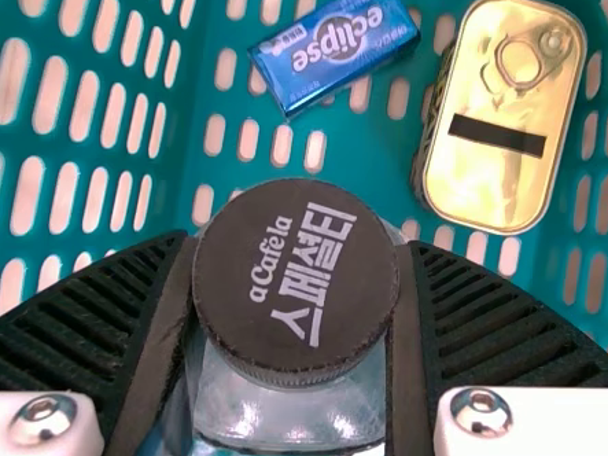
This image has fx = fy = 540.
Is it point (255, 335) or point (206, 181) that's closer to the camera?
a: point (206, 181)
b: point (255, 335)
Answer: b
what is distance of point (242, 169) to the camera
a: 56.1 centimetres
b: 111.2 centimetres
c: 28.3 centimetres
d: 220.4 centimetres
Answer: c
Do you think point (19, 282) or point (380, 50) is closer to the camera?
a: point (380, 50)
b: point (19, 282)
Answer: b
is the camera less than 43 centimetres away from point (509, 128)
a: Yes
b: No
Answer: a
I'd like the distance from the camera to point (146, 183).
a: 50.0 centimetres
b: 25.1 centimetres
Answer: b
